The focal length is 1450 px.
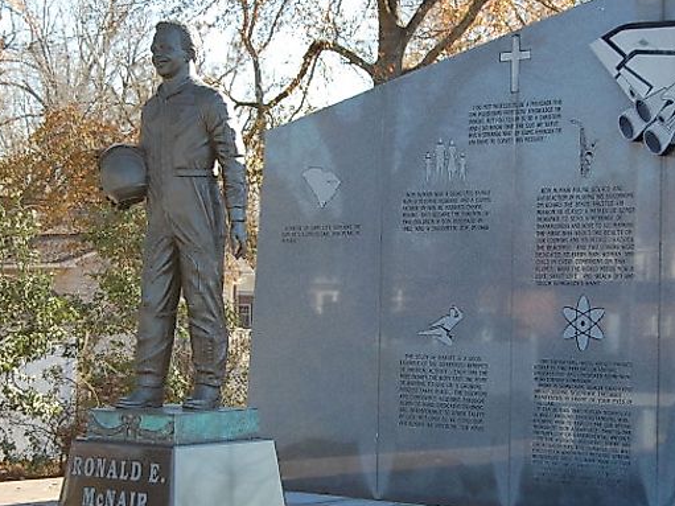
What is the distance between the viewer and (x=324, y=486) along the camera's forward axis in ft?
38.0

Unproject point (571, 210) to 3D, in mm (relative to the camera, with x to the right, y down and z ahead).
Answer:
(1673, -303, 10310)

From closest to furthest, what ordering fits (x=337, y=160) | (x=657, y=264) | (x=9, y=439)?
(x=657, y=264)
(x=337, y=160)
(x=9, y=439)

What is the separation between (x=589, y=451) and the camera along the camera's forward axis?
10.0 m

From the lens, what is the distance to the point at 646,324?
9847 mm

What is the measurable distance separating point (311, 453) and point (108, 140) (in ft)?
36.1

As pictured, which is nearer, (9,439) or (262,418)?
(262,418)

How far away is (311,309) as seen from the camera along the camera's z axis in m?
11.8

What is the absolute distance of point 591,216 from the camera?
10.2m

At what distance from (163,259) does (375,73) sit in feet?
35.4

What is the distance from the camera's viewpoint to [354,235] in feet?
38.2

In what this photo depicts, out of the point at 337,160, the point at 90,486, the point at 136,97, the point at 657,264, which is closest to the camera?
the point at 90,486

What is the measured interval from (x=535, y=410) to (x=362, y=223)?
2.21 meters

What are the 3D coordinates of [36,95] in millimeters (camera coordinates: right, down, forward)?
(-6054, -3160, 29243)

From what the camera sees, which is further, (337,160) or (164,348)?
(337,160)

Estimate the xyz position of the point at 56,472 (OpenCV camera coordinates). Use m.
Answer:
(-2.94, 2.30, 15.18)

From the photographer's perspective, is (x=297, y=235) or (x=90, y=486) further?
(x=297, y=235)

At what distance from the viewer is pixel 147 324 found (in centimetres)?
847

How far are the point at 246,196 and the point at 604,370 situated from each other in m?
3.19

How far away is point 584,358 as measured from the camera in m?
10.1

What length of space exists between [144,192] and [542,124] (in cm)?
342

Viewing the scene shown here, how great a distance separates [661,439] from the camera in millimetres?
9698

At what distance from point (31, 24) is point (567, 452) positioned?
54.5 feet
